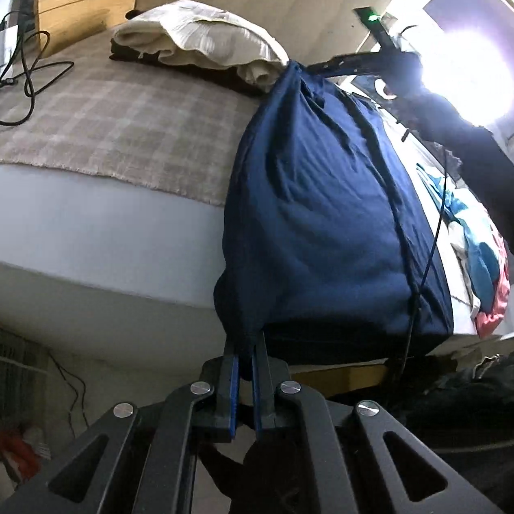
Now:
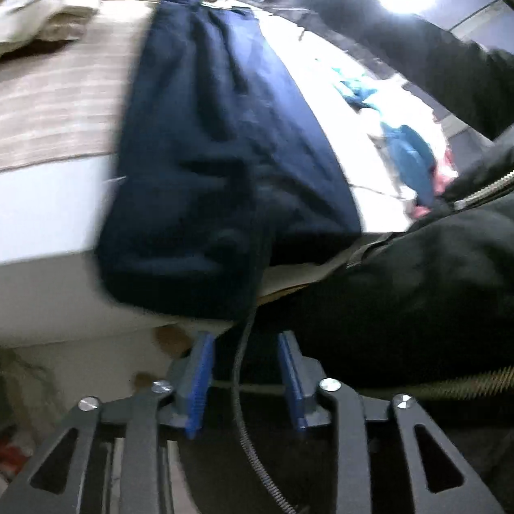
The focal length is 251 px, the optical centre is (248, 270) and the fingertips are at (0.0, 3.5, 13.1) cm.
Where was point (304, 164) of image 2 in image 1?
[432, 277]
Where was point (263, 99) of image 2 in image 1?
[408, 216]
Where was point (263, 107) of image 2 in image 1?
[410, 223]
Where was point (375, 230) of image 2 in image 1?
[457, 332]
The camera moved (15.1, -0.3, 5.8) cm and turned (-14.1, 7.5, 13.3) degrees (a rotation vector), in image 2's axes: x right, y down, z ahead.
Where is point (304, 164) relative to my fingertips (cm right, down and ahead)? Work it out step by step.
In image 1: (432, 277)
Lens distortion: too large to triangulate
Estimated depth ~ 24.8 cm
Right of the camera ~ 6.0 cm
Down from the camera ~ -11.3 cm
From the fingertips = (right, down, depth) - fingertips = (6.0, -11.3, 24.8) - (0.0, 3.5, 13.1) = (6.0, -14.8, 11.7) cm
Is that point where the fingertips would close? no
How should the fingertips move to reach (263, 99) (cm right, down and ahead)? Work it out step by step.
In image 1: (408, 216)
Lens distortion: too large to triangulate
Estimated depth ~ 25.2 cm
Right of the camera ~ 1.7 cm
Down from the camera ~ -20.5 cm
From the fingertips = (right, down, depth) - fingertips = (1.7, -20.5, 25.2) - (0.0, 3.5, 13.1) = (1.7, -24.0, 12.1) cm
Is that point where the fingertips would close? no
